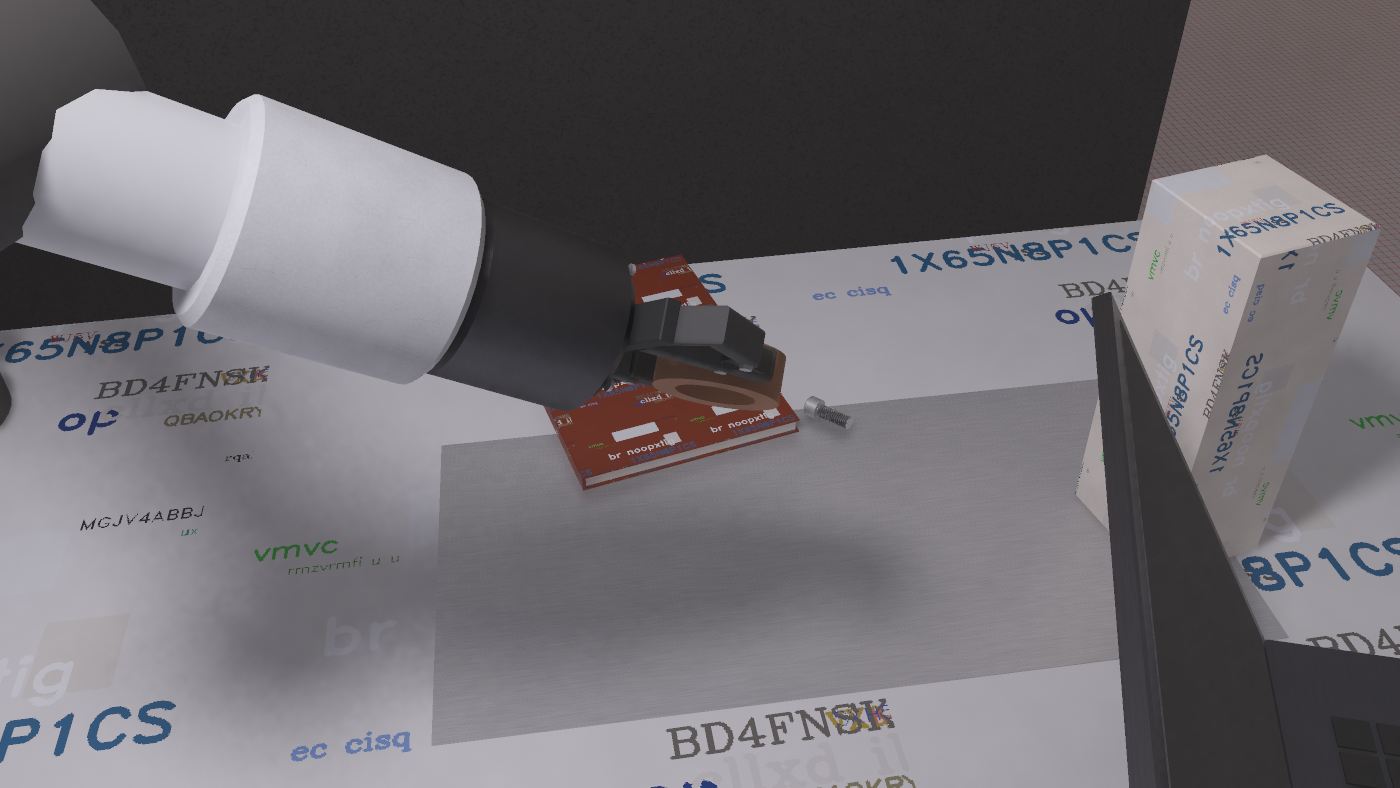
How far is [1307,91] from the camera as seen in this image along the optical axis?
99.17 inches

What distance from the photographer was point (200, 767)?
1.799 ft

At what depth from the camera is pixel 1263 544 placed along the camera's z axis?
2.126ft

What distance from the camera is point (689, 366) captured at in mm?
455

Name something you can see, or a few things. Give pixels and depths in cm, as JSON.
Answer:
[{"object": "bolt", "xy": [826, 412], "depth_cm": 72.3}]

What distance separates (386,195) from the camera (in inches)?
14.41

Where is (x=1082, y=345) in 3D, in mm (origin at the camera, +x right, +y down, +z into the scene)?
(247, -31, 787)

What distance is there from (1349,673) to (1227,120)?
2109 millimetres

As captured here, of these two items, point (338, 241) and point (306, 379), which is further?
point (306, 379)

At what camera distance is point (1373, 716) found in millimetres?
548

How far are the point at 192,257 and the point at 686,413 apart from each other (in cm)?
40.0

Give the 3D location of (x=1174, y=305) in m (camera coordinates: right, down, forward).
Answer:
(0.218, -0.041, 0.561)

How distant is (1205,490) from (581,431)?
0.337 m

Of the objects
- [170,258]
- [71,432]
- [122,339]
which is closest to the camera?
[170,258]

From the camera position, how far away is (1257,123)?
94.86 inches

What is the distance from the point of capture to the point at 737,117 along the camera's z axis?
1.063 m

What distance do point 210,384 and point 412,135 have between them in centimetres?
34.1

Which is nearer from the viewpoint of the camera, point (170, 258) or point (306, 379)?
point (170, 258)
